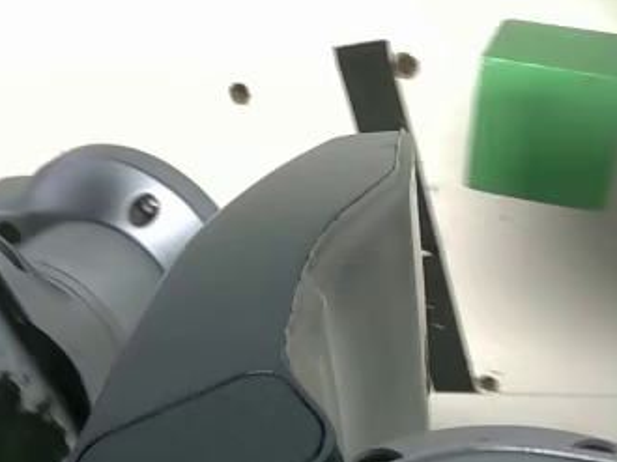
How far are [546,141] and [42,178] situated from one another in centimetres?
20.7

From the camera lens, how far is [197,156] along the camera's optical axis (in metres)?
0.289

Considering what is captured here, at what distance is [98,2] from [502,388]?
0.213 m

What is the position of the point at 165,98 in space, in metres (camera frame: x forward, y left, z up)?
(0.281, 0.053, 0.050)

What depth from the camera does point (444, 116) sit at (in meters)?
0.241

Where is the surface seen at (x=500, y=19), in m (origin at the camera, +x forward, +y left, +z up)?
(0.217, -0.059, 0.065)

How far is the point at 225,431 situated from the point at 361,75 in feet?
0.619

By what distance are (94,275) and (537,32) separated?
174 millimetres

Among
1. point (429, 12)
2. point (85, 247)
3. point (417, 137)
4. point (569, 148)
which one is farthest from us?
point (85, 247)

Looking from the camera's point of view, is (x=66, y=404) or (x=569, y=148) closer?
(x=569, y=148)

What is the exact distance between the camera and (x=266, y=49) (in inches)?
10.00

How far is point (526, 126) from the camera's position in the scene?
0.189 meters

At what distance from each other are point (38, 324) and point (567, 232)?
0.583 feet

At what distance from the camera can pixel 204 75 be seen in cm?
26.9

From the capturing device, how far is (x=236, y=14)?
252mm

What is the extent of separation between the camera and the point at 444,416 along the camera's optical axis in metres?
0.311

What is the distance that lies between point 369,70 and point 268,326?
175 mm

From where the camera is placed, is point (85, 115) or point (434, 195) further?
point (85, 115)

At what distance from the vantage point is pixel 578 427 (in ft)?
0.940

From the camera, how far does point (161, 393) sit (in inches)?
3.07

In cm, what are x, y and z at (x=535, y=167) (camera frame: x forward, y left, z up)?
(19.4, -6.2, 1.7)

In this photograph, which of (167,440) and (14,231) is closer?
(167,440)

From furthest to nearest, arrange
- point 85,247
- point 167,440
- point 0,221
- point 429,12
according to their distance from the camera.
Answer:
point 0,221 > point 85,247 > point 429,12 > point 167,440
